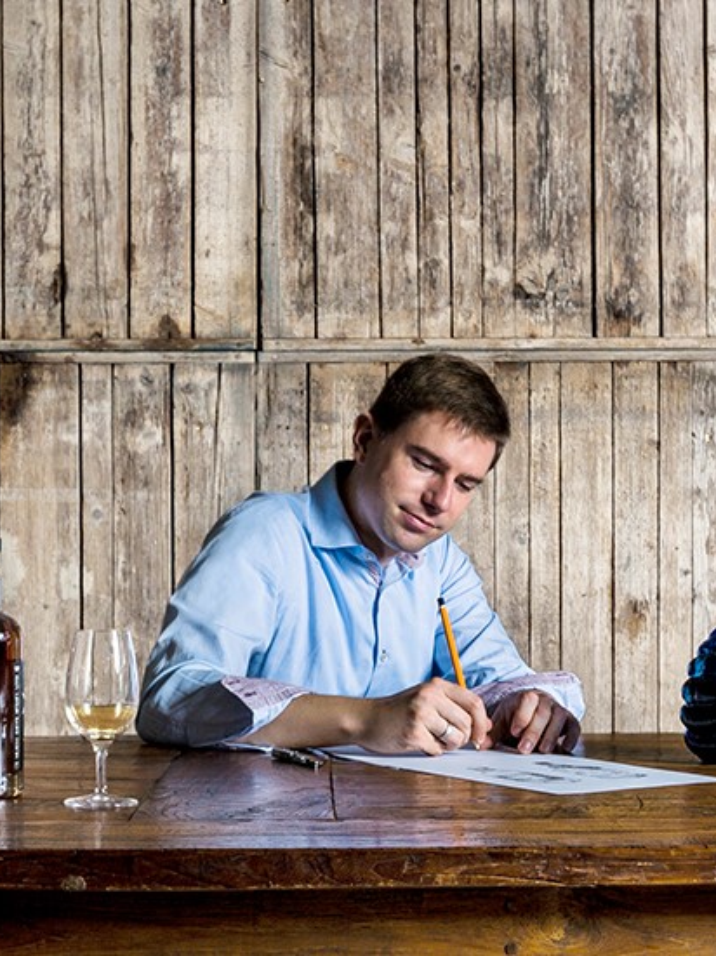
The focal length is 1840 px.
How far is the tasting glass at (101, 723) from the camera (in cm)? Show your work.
Endpoints: (104, 629), (99, 810)
Physical size ~ 17.7 cm
Apparent size = sqrt((104 - 99)**2 + (810 - 629)**2) = 181 px
Depth = focal length * physical size / apparent size = 1840 * 17.7 / 181 = 179.9 cm
